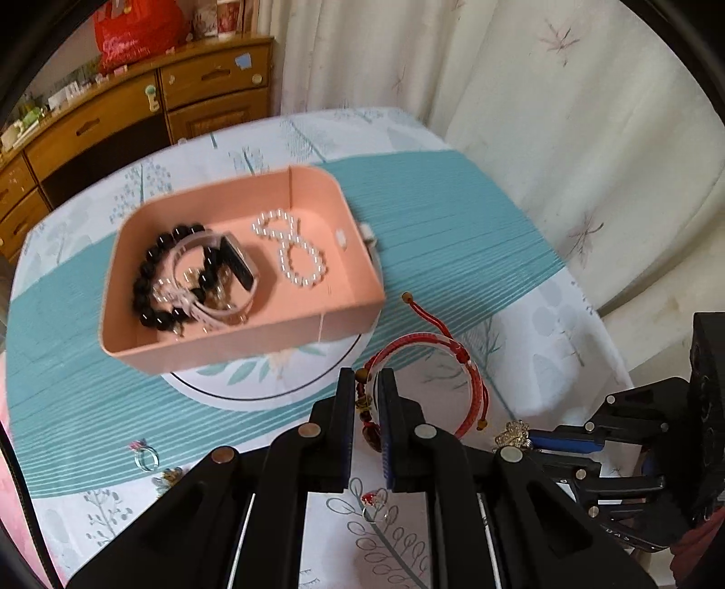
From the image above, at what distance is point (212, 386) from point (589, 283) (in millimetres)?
410

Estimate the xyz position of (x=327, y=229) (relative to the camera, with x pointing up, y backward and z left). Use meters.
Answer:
(0.065, -0.225, 0.028)

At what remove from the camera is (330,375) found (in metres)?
0.178

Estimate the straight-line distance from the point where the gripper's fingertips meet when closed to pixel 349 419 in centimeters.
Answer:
4.4

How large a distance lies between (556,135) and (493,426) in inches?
12.93

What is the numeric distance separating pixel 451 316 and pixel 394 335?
52 millimetres

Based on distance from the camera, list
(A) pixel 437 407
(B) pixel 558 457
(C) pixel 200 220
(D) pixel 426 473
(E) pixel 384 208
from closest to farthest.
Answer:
(D) pixel 426 473 < (B) pixel 558 457 < (A) pixel 437 407 < (C) pixel 200 220 < (E) pixel 384 208

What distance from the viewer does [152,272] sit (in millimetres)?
176

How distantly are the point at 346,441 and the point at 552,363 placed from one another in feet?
0.752

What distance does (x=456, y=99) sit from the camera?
1.092 ft

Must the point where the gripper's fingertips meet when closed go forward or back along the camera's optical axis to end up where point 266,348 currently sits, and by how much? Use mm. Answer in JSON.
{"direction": "forward", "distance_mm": 35}

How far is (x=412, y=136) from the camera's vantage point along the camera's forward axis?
351mm

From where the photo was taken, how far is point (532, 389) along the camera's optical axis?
7.80 inches

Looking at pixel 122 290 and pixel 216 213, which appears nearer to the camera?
pixel 122 290

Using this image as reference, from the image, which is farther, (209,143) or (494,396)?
(209,143)

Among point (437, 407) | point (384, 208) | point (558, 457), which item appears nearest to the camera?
point (558, 457)

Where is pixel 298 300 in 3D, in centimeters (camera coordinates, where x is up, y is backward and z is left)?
(0.5, -19.5, 4.5)

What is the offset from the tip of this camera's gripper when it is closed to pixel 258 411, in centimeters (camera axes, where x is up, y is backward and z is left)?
(-3.0, -2.7, 6.4)

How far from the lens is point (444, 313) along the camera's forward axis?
0.216 meters

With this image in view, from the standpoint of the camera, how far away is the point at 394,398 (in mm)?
96

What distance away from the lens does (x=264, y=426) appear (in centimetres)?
15.4

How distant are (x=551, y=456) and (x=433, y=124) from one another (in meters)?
0.506

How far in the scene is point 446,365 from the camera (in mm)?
195

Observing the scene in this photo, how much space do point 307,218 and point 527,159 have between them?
0.956 ft

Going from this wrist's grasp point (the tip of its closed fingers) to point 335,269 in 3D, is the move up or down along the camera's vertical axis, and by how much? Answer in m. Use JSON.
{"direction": "up", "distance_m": 0.063}

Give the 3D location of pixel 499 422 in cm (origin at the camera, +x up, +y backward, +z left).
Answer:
(-8.8, -18.0, -10.5)

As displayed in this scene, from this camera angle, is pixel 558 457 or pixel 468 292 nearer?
pixel 558 457
